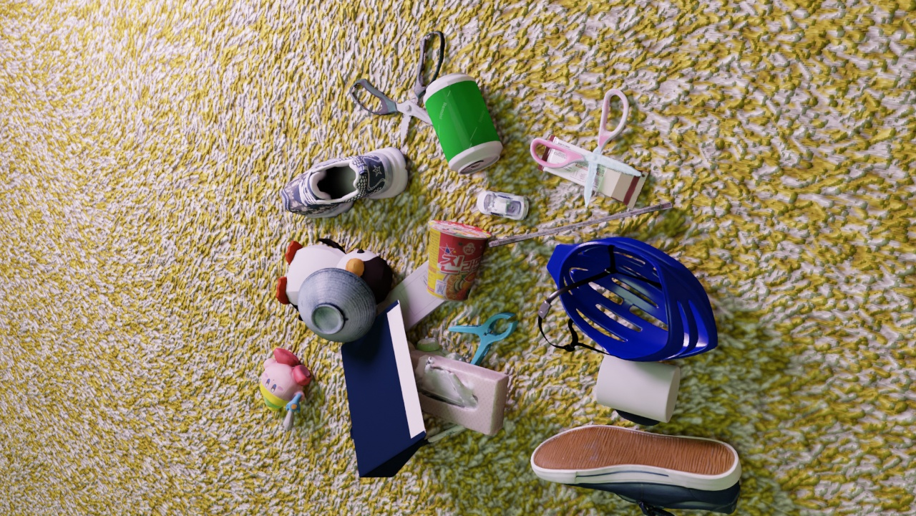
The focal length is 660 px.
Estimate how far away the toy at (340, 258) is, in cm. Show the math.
Edges: (278, 279), (392, 273)
True size across the line of sight: about 20.2 cm
Apparent size = sqrt((392 - 278)^2 + (279 - 273)^2) = 114 px
Distance from the camera = focal length * true size / apparent size = 660 * 20.2 / 114 = 116.9 cm
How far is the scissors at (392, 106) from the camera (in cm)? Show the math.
Edges: (359, 106), (441, 32)
True size across the line of sight: about 18.6 cm
Apparent size = sqrt((441 - 359)^2 + (106 - 32)^2) = 110 px
Distance from the camera = focal length * true size / apparent size = 660 * 18.6 / 110 = 111.6 cm
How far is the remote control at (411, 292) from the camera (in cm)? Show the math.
Edges: (377, 311), (427, 270)
True size across the line of sight: about 11.1 cm
Apparent size = sqrt((427 - 377)^2 + (311 - 270)^2) = 65 px
Distance from the camera = focal length * true size / apparent size = 660 * 11.1 / 65 = 112.7 cm
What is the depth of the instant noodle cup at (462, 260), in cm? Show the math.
Edges: (458, 222), (458, 300)
True size across the line of sight: about 12.3 cm
Apparent size = 300 - 222 = 78 px
Distance from the camera = focal length * true size / apparent size = 660 * 12.3 / 78 = 104.1 cm
